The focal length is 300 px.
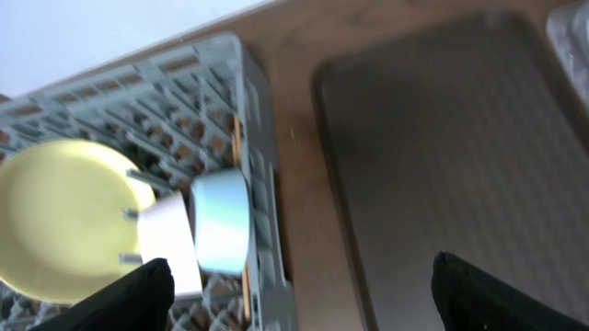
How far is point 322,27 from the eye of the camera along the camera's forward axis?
48.5 centimetres

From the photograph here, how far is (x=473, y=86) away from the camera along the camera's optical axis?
38.8 cm

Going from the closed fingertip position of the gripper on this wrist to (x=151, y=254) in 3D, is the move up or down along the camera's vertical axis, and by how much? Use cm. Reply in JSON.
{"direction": "down", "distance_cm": 5.5}

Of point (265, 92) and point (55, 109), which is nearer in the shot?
point (265, 92)

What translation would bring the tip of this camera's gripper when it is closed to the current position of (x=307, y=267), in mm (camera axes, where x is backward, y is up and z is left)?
(-276, -92, -15)

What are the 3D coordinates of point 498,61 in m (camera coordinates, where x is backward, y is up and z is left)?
(-0.390, 0.138, -0.266)

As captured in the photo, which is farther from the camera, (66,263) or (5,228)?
(66,263)

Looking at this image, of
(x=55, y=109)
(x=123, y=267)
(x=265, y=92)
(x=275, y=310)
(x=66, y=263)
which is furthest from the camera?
(x=55, y=109)

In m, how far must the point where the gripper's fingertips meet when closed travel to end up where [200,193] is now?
0.228

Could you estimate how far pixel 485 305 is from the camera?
69 millimetres

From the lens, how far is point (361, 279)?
0.351 m

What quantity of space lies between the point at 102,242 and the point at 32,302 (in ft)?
0.614

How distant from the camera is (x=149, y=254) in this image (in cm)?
29.8

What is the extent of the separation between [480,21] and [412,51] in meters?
0.100

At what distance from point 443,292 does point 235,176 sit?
256 mm

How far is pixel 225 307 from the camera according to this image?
37.8 centimetres

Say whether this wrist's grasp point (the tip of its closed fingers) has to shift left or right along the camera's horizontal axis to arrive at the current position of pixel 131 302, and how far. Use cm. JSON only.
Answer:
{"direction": "left", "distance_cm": 4.0}

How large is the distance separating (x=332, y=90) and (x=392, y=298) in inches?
11.27

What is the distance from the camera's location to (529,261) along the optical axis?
1.032 ft

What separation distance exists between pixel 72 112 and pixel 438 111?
0.573 m

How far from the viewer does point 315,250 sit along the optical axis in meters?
0.375

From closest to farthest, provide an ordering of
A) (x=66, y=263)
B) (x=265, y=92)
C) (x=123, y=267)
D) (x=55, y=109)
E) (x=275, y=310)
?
(x=275, y=310) < (x=66, y=263) < (x=123, y=267) < (x=265, y=92) < (x=55, y=109)

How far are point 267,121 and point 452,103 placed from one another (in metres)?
0.248

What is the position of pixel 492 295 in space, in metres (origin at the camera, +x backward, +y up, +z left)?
(-0.067, -0.029, -0.044)

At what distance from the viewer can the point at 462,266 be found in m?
0.081

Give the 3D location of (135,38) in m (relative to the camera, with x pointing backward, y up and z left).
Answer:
(-0.552, 0.239, 0.301)

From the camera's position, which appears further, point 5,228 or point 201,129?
point 201,129
